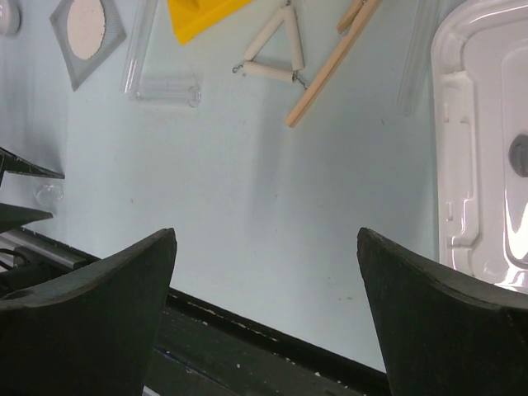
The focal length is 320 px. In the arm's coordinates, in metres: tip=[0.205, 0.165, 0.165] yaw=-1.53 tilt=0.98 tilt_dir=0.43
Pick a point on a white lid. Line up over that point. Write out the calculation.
White lid: pixel (487, 141)
Spot straight below the gripper: (353, 217)
Gap right in the image ≈ 0.097 m
Gap up in the image ≈ 0.056 m
Image right, in the arm's axes = (cos(yaw), sin(yaw)) = (cos(-1.53), sin(-1.53)) = (0.041, -0.999)
Image up, in the arm's axes = (-sin(yaw), cos(yaw)) = (0.999, 0.041)
Move = gap right · image right + gap up · image up = 0.097 · (0.041, -0.999) + 0.056 · (0.999, 0.041) = (0.060, -0.095) m
Target = tip + move = (0.205, 0.165) + (0.060, -0.095) = (0.265, 0.070) m
Distance to move = √(0.060² + (-0.095)²) = 0.112 m
Lined up before moving (within 0.02 m)? 0.112 ≥ 0.02, so no
